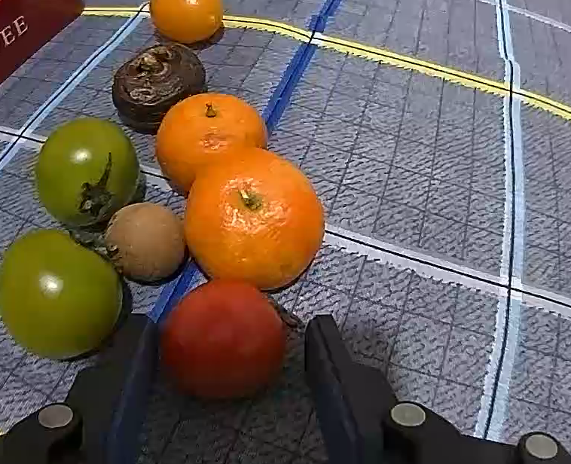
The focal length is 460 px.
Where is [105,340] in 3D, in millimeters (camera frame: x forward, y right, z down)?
(126, -52, 32)

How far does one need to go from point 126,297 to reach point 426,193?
11.0 cm

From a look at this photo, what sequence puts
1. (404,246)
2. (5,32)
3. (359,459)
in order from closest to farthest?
(359,459) → (404,246) → (5,32)

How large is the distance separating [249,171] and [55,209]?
0.07 m

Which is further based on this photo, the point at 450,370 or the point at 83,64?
the point at 83,64

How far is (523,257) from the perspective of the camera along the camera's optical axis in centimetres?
15.0

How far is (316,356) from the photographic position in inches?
4.05

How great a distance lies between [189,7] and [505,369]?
0.650 feet

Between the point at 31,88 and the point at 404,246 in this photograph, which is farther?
the point at 31,88

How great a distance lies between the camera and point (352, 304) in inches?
5.50

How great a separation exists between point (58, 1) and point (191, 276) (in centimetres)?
19.6

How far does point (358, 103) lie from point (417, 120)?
0.088ft

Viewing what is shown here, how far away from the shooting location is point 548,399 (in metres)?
0.12

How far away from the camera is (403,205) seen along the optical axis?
161mm

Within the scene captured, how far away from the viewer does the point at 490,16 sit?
9.68 inches

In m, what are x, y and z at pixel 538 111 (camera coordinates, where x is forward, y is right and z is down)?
(0.195, 0.124, -0.056)

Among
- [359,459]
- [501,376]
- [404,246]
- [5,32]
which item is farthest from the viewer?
[5,32]

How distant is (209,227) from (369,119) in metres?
0.10

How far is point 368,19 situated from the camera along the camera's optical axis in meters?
0.23

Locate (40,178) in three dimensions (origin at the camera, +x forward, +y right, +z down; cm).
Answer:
(13.3, -7.8, -1.7)

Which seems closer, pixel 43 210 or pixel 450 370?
pixel 450 370

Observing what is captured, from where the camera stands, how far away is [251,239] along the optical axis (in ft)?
0.39

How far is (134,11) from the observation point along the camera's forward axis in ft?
0.79
